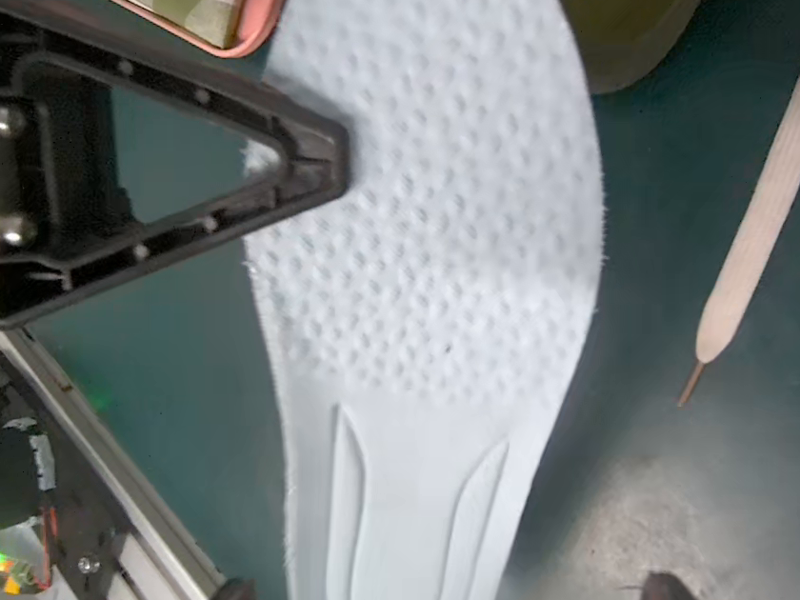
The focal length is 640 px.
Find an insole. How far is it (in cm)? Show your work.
Pixel: (428, 287)
Edge pixels: (249, 271), (591, 311)
Size in the image = √((591 - 249)² + (311 - 271)²) = 344 px
Physical size ≈ 8.5 cm
Distance from the camera = focal length × physical size / size in the image = 640 × 8.5 / 344 = 15.8 cm
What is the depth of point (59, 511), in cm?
43.4
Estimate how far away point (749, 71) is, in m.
0.227
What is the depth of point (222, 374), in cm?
36.7
